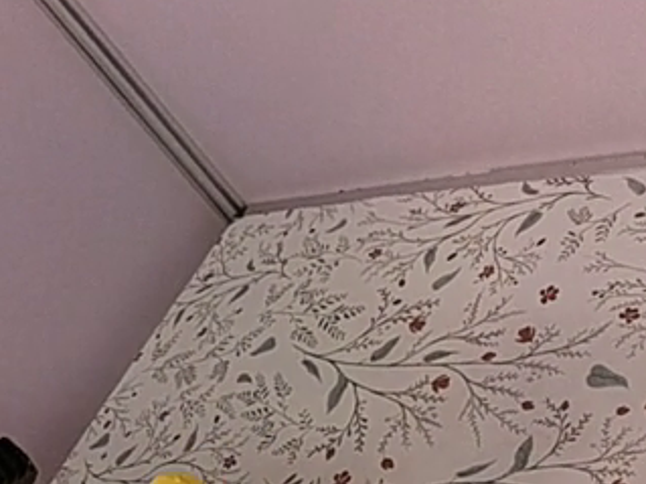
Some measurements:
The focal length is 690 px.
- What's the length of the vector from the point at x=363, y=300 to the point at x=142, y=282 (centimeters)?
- about 36.7cm
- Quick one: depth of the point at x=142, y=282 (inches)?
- about 34.9in
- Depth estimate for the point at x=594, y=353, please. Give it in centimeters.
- about 45.2cm
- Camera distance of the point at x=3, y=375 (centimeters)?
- about 73.5cm
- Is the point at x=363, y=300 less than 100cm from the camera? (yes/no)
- yes
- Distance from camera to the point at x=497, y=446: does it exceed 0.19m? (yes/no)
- yes
